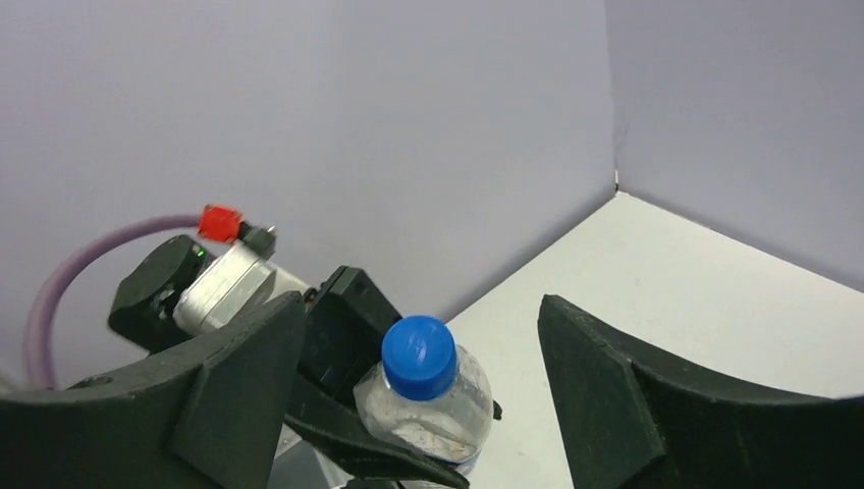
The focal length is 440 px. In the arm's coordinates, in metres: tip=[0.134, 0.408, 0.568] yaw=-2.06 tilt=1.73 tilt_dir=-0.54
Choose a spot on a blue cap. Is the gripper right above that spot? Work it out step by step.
Blue cap: pixel (418, 346)
Where the gripper would land: (447, 353)
Offset right in the image ~ -0.010 m
Offset up in the image ~ 0.002 m
Image right, in the arm's axes = (cos(yaw), sin(yaw)) = (cos(-2.06), sin(-2.06)) = (-0.470, -0.883)
Image up, in the arm's axes = (-sin(yaw), cos(yaw)) = (0.883, -0.470)
Move = offset right * image right + offset up * image up = -0.010 * (-0.470, -0.883) + 0.002 * (0.883, -0.470) = (0.006, 0.008) m
New position = tip + move = (0.134, 0.408) + (0.006, 0.008) = (0.140, 0.416) m
Length of the move = sqrt(0.006**2 + 0.008**2) = 0.010 m
Lined up (within 0.02 m)? 0.010 < 0.02, so yes
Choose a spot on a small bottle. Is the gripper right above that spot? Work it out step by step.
Small bottle: pixel (424, 392)
Where the gripper would land: (447, 353)
Offset right in the image ~ -0.013 m
Offset up in the image ~ -0.007 m
Image right, in the arm's axes = (cos(yaw), sin(yaw)) = (cos(-2.06), sin(-2.06)) = (-0.470, -0.883)
Image up, in the arm's axes = (-sin(yaw), cos(yaw)) = (0.883, -0.470)
Move = offset right * image right + offset up * image up = -0.013 * (-0.470, -0.883) + (-0.007) * (0.883, -0.470) = (0.000, 0.015) m
New position = tip + move = (0.134, 0.408) + (0.000, 0.015) = (0.134, 0.423) m
Length of the move = sqrt(0.000**2 + 0.015**2) = 0.015 m
Lined up (within 0.02 m)? 0.015 < 0.02, so yes
